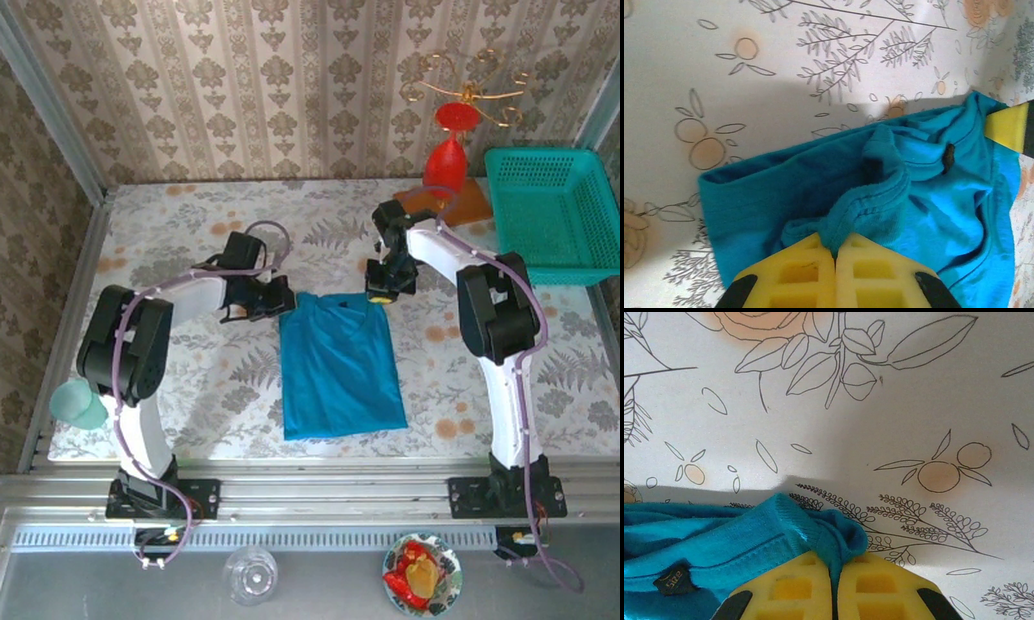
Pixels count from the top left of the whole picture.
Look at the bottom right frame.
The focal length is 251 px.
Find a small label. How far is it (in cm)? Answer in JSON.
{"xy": [670, 583], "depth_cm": 10.8}
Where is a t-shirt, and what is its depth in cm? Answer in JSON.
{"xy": [784, 533], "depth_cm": 9.0}
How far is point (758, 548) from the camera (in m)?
0.094
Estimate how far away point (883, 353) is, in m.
0.063
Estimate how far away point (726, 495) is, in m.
0.099
